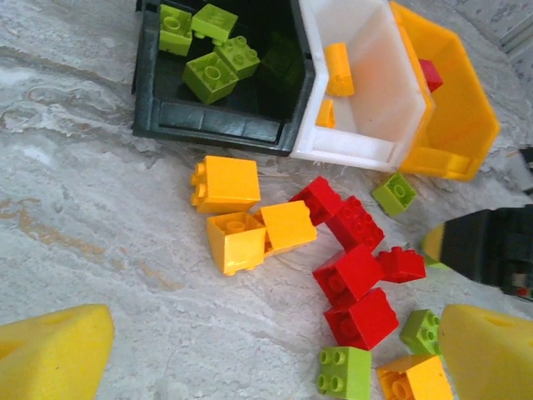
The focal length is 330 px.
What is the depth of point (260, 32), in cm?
31.3
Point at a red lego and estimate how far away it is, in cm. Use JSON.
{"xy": [360, 324], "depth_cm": 23.1}
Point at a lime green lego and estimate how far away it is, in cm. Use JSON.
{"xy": [345, 372], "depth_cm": 21.3}
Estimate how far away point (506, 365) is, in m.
0.068
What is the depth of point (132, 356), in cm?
18.9
